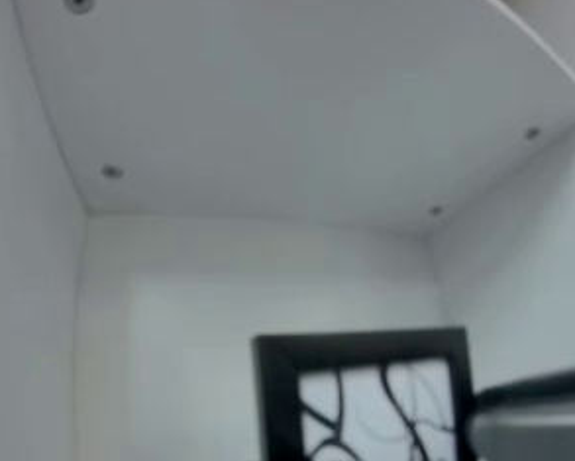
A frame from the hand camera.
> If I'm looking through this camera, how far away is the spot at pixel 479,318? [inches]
about 10.6 in
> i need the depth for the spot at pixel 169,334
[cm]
about 22.2 cm
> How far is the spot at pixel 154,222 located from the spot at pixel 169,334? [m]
about 0.108 m
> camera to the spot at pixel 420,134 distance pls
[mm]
about 224 mm
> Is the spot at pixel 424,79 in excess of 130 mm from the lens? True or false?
true
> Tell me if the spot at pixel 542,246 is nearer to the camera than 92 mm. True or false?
false
